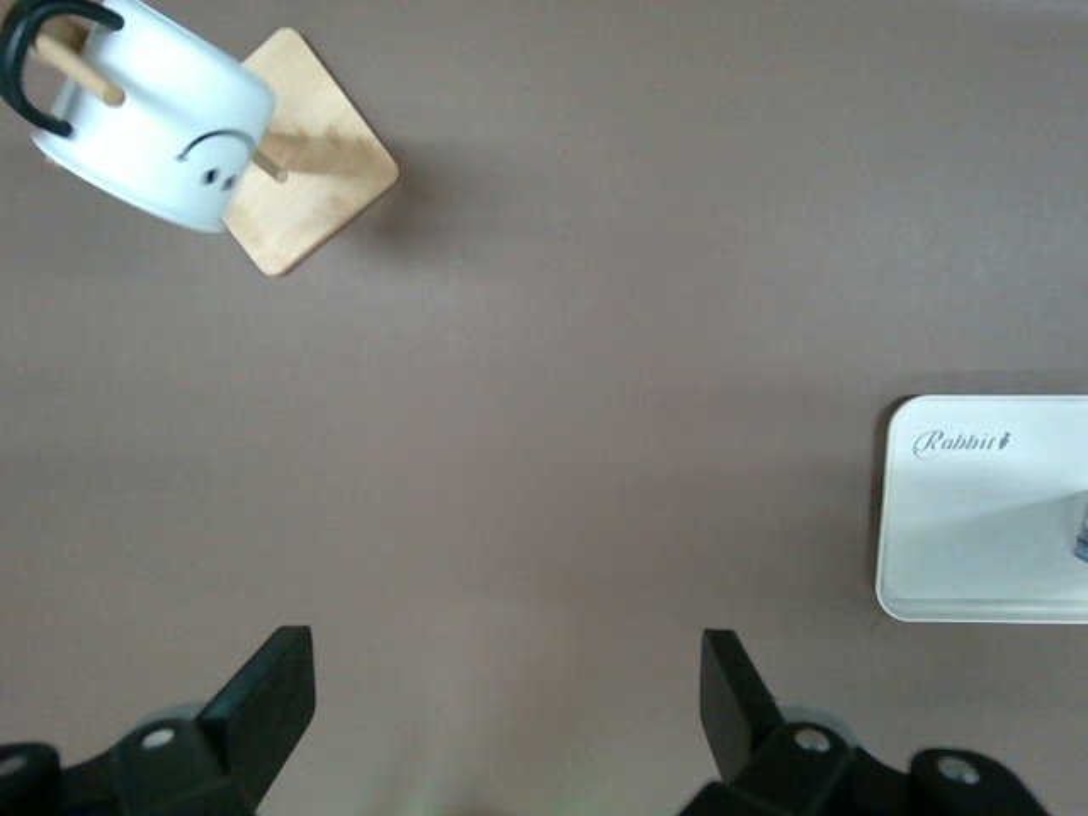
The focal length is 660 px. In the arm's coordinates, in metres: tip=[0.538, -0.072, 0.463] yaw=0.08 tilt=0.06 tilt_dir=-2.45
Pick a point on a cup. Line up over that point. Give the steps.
Cup: pixel (160, 121)
Going straight down, the gripper lands at: (564, 419)
Error right in the picture ≈ -0.177 m
Error up in the picture ≈ 0.185 m
Picture right, in the arm's axes = (cos(yaw), sin(yaw)) = (cos(0.08), sin(0.08)) = (0.997, 0.080)
Picture up, in the arm's axes = (-sin(yaw), cos(yaw)) = (-0.080, 0.997)
Move = error right × picture right + error up × picture up = -0.177 × (0.997, 0.080) + 0.185 × (-0.080, 0.997) = (-0.191, 0.170) m
New position = tip + move = (0.538, -0.072) + (-0.191, 0.170) = (0.347, 0.098) m
Distance to move = √((-0.191)² + 0.170²) = 0.256 m
Lined up to begin with (within 0.02 m)? 0.256 ≥ 0.02, so no
